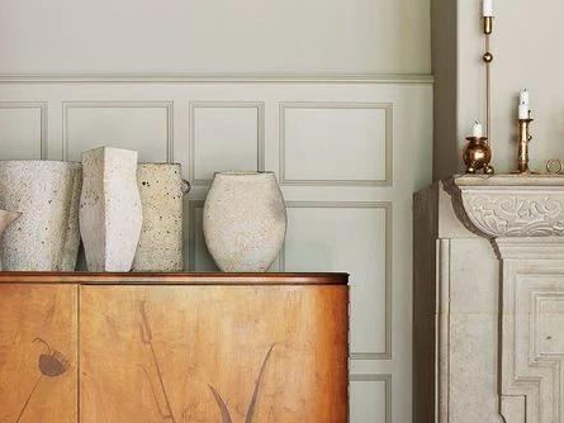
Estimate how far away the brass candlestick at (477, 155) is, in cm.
312.3
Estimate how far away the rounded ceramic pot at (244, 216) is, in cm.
336.9
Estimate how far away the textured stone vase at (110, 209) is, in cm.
329.7
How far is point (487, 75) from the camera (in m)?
3.225
